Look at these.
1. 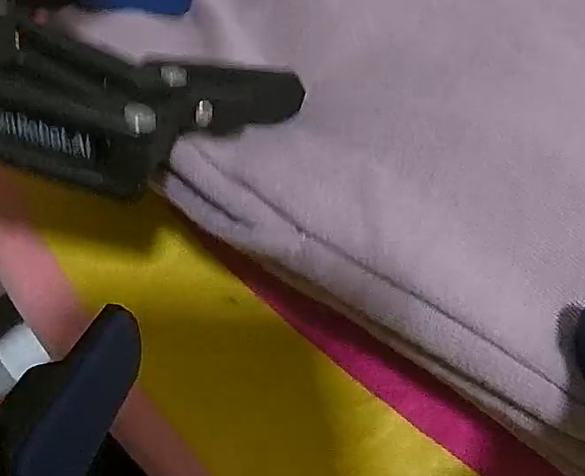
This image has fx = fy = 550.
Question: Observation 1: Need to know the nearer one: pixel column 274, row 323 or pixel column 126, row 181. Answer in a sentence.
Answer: Comparing pixel column 274, row 323 with pixel column 126, row 181, the nearer to the camera is pixel column 126, row 181.

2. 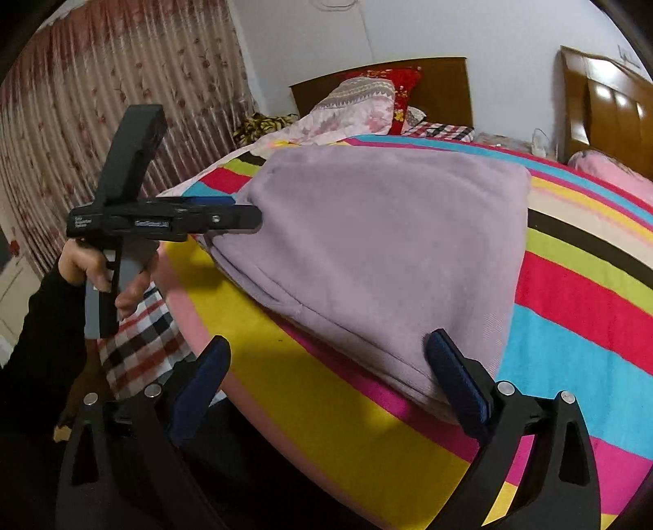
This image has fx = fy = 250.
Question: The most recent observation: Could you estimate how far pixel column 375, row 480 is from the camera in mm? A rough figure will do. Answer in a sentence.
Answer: The range from the camera to pixel column 375, row 480 is 84 mm.

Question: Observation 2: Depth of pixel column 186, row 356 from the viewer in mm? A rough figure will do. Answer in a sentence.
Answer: The camera sees pixel column 186, row 356 at a depth of 407 mm.

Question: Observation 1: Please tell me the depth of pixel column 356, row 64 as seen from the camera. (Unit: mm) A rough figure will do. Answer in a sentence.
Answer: The depth of pixel column 356, row 64 is 168 mm.

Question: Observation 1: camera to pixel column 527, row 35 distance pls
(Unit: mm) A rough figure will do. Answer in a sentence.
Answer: From the lens, pixel column 527, row 35 is about 155 mm away.

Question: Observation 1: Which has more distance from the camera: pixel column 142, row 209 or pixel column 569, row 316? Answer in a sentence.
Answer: Of the pair pixel column 569, row 316 and pixel column 142, row 209, the one farther out is pixel column 142, row 209.

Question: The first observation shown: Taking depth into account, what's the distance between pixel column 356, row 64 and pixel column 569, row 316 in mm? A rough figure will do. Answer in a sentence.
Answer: The segment joining pixel column 356, row 64 and pixel column 569, row 316 has a length of 102 mm.

